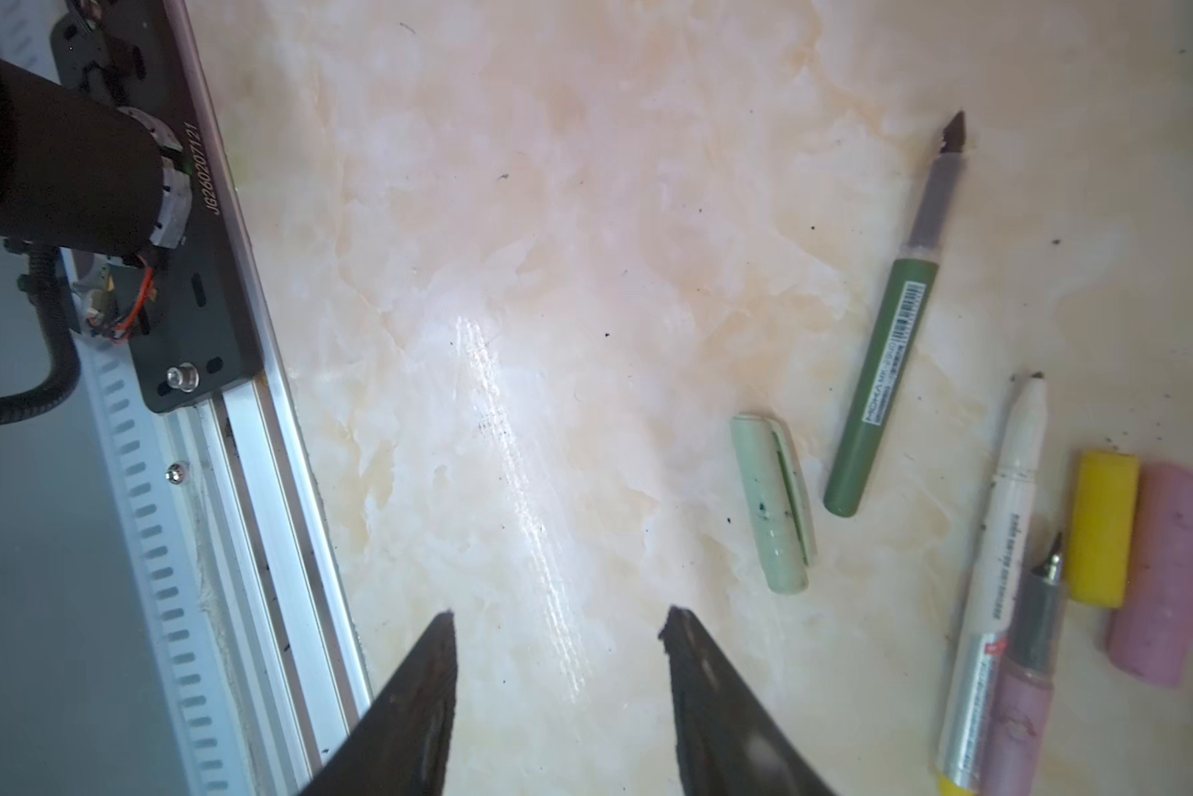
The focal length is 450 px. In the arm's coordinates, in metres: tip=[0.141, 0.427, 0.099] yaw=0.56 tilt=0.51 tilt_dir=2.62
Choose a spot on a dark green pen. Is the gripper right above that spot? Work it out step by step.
Dark green pen: pixel (876, 387)
Spot straight below the gripper: (610, 511)
Error right in the picture: about 0.086 m
Error up in the picture: about 0.047 m
Picture right, in the arm's axes = (cos(yaw), sin(yaw)) = (cos(0.56), sin(0.56)) = (0.847, 0.531)
Picture up, in the arm's axes = (-sin(yaw), cos(yaw)) = (-0.531, 0.847)
Move = error right * picture right + error up * picture up = 0.086 * (0.847, 0.531) + 0.047 * (-0.531, 0.847) = (0.048, 0.085) m
Target = tip + move = (0.141, 0.427) + (0.048, 0.085) = (0.189, 0.512) m
Length of the move = sqrt(0.048^2 + 0.085^2) = 0.098 m
Lined up (within 0.02 m)? 0.098 >= 0.02, so no
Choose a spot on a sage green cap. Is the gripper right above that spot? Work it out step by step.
Sage green cap: pixel (773, 501)
Spot straight below the gripper: (610, 511)
Error right in the picture: about 0.056 m
Error up in the picture: about 0.011 m
Picture right, in the arm's axes = (cos(yaw), sin(yaw)) = (cos(0.56), sin(0.56)) = (0.847, 0.531)
Picture up, in the arm's axes = (-sin(yaw), cos(yaw)) = (-0.531, 0.847)
Move = error right * picture right + error up * picture up = 0.056 * (0.847, 0.531) + 0.011 * (-0.531, 0.847) = (0.042, 0.039) m
Target = tip + move = (0.141, 0.427) + (0.042, 0.039) = (0.183, 0.466) m
Length of the move = sqrt(0.042^2 + 0.039^2) = 0.057 m
Lined up (within 0.02 m)? 0.057 >= 0.02, so no
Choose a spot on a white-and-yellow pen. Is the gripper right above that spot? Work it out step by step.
White-and-yellow pen: pixel (994, 588)
Spot straight below the gripper: (610, 511)
Error right in the picture: about 0.120 m
Error up in the picture: about -0.010 m
Picture right, in the arm's axes = (cos(yaw), sin(yaw)) = (cos(0.56), sin(0.56)) = (0.847, 0.531)
Picture up, in the arm's axes = (-sin(yaw), cos(yaw)) = (-0.531, 0.847)
Move = error right * picture right + error up * picture up = 0.120 * (0.847, 0.531) + (-0.010) * (-0.531, 0.847) = (0.107, 0.055) m
Target = tip + move = (0.141, 0.427) + (0.107, 0.055) = (0.248, 0.482) m
Length of the move = sqrt(0.107^2 + 0.055^2) = 0.120 m
Lined up (within 0.02 m)? 0.120 >= 0.02, so no
